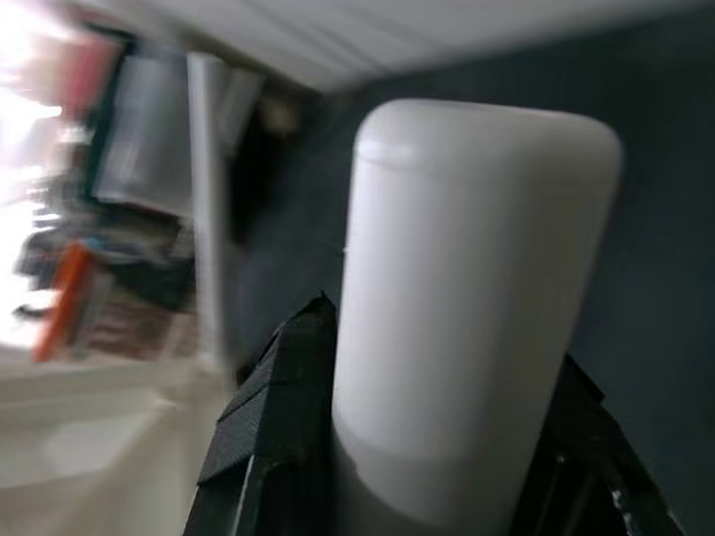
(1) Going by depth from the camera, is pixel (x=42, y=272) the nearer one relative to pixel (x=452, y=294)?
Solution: no
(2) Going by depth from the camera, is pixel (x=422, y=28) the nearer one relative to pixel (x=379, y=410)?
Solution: no
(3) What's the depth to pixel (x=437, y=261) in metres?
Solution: 0.054 metres
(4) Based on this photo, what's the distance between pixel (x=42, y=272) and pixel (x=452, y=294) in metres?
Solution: 1.257 metres
